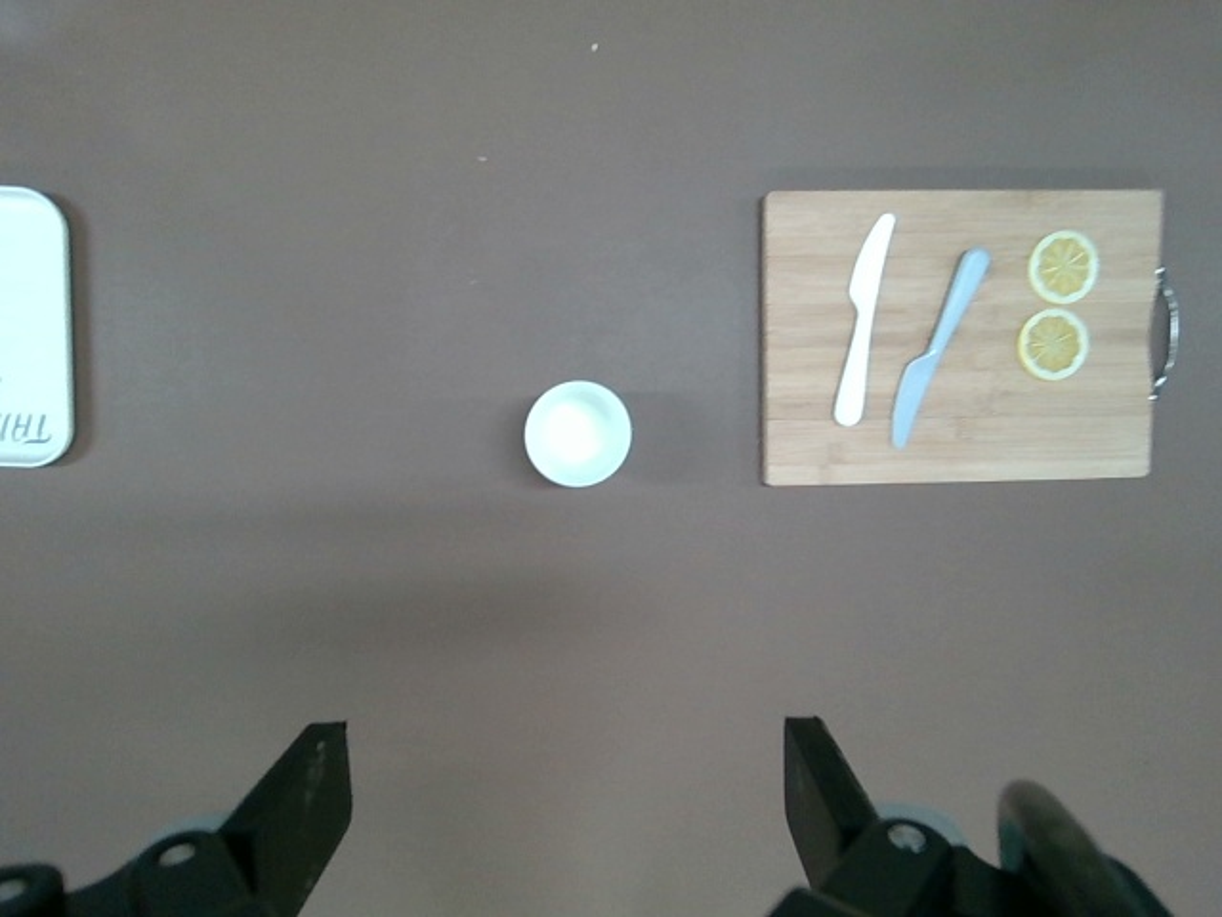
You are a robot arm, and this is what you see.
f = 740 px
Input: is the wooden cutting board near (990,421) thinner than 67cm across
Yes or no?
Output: Yes
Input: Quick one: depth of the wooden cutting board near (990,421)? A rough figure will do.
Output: 62cm
